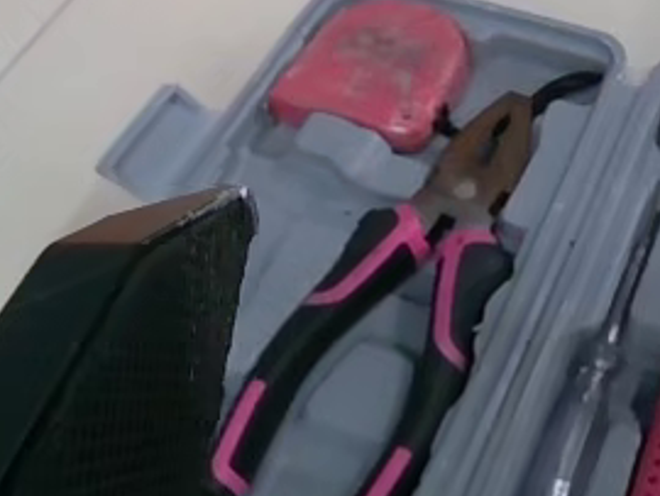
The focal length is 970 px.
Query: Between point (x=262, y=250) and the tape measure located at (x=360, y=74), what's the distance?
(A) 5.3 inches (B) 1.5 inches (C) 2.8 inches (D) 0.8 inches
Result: C
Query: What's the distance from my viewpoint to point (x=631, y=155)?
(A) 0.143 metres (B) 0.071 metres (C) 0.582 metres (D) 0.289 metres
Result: D
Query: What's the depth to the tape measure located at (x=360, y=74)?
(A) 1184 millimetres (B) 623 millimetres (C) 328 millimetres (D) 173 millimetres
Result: C
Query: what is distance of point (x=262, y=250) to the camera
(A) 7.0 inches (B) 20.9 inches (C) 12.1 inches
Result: C
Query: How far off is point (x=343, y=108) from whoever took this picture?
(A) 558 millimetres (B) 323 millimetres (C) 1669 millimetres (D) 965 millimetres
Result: B
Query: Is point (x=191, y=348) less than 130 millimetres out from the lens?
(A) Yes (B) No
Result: A
